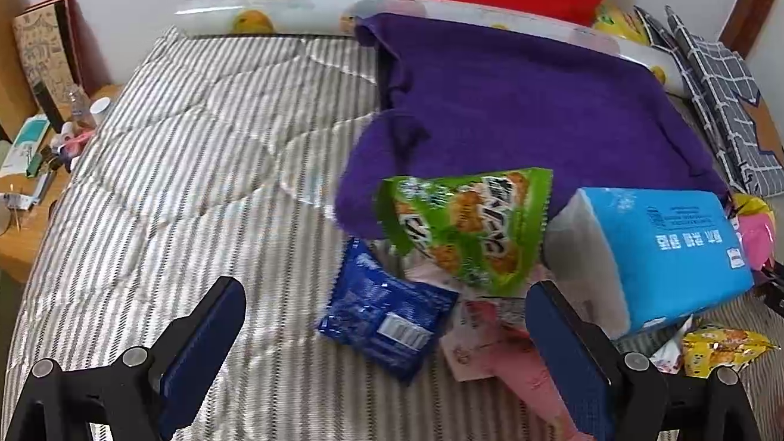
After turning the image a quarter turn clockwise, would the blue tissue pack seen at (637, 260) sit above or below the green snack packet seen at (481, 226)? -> Below
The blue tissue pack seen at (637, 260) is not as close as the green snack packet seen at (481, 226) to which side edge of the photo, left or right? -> Left
